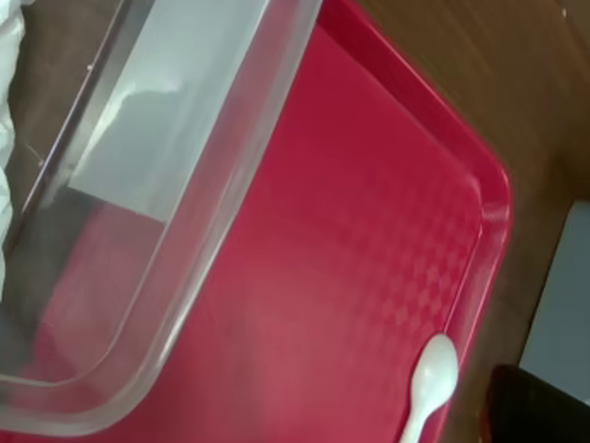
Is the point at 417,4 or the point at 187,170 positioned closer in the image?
the point at 187,170

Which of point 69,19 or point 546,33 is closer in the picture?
point 69,19

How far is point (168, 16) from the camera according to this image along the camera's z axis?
0.588 feet

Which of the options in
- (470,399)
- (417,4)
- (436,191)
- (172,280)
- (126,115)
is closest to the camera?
(172,280)

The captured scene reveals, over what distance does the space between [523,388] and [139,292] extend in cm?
8.5

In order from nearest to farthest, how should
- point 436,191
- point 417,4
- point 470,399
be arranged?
point 417,4 < point 436,191 < point 470,399

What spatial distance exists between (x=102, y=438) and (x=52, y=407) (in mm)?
127

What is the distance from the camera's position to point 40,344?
18.8cm

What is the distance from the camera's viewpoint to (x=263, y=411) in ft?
0.970

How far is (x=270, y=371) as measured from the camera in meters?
0.295

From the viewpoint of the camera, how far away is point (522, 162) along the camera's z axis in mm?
462

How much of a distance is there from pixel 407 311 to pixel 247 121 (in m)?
0.271

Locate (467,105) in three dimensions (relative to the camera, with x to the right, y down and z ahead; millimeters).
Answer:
(116, -80, 396)

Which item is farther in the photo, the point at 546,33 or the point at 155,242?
the point at 546,33

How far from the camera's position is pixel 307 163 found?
291mm

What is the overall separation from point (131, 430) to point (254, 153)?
0.546ft

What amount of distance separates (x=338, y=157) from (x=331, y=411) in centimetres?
14.8

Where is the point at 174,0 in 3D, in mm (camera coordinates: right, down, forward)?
(-41, -74, 181)

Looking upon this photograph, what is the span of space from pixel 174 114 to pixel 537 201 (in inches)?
16.12

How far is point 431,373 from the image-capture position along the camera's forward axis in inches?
15.32

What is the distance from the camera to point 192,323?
255 mm

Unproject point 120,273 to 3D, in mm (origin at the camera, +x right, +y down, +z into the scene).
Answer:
(-46, 14, 143)

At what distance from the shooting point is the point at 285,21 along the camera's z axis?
133 mm
